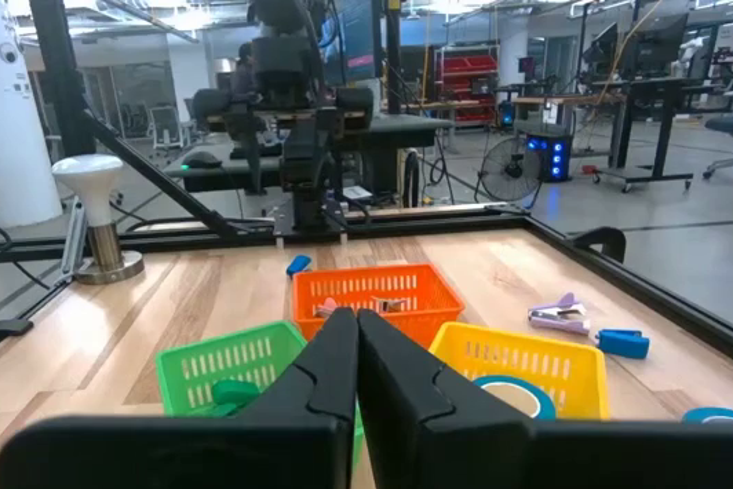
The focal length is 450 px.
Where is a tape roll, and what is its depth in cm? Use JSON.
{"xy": [513, 390], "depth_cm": 33.0}
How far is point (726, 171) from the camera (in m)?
3.850
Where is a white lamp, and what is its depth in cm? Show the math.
Position in the image: (87, 172)
Edges: (85, 156), (111, 282)
Apparent size = √((111 - 85)² + (282 - 156)²) = 129 px
Real size ≈ 18.0 cm
Distance from the camera = focal length × real size / apparent size = 450 × 18.0 / 129 = 62.8 cm
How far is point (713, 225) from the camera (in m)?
2.668
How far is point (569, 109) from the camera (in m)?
3.561
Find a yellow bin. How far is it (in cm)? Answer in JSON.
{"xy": [562, 365], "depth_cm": 32.8}
